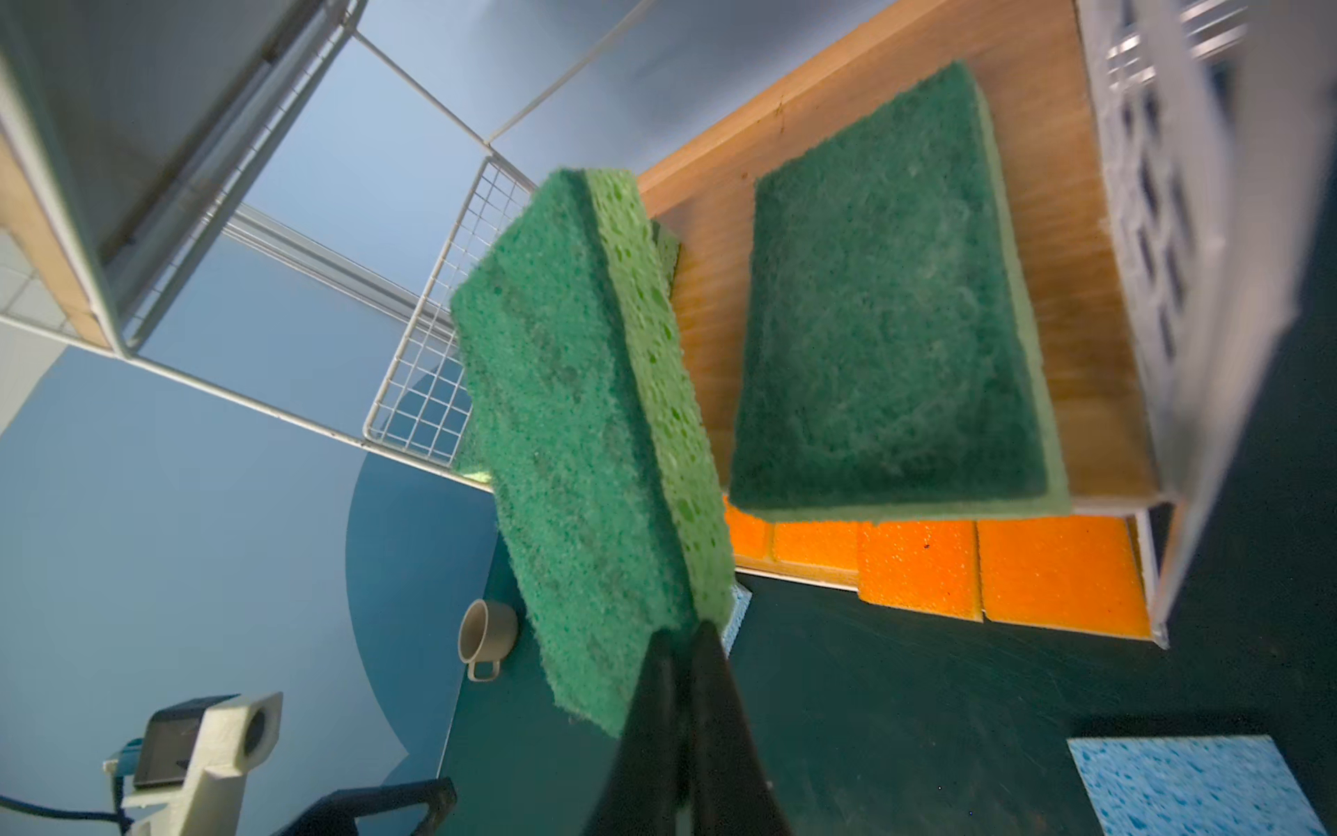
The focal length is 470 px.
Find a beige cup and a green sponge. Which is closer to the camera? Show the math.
Beige cup: pixel (489, 625), depth ≈ 58.7 cm
Green sponge: pixel (893, 405), depth ≈ 11.3 cm
Compare the depths: 11.3 < 58.7
Answer: green sponge
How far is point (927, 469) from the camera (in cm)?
10.4
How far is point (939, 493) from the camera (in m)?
0.101
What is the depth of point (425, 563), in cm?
71.6
